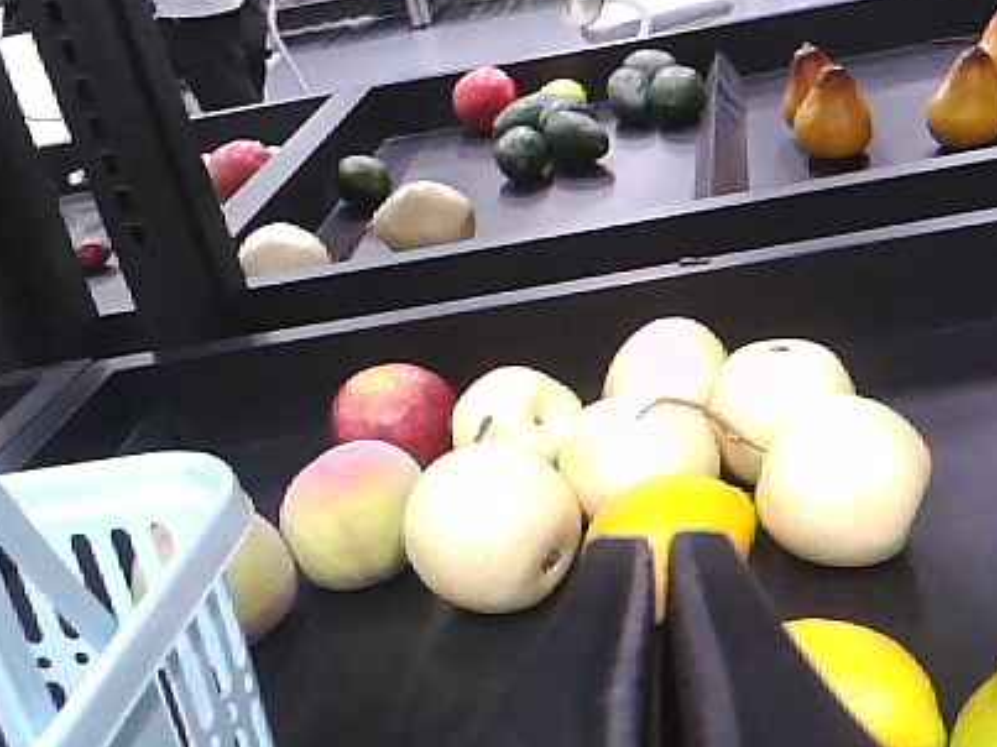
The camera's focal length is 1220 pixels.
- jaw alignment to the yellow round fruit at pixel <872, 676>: 82 millimetres to the right / 205 millimetres down
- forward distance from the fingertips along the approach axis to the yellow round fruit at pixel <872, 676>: 261 millimetres
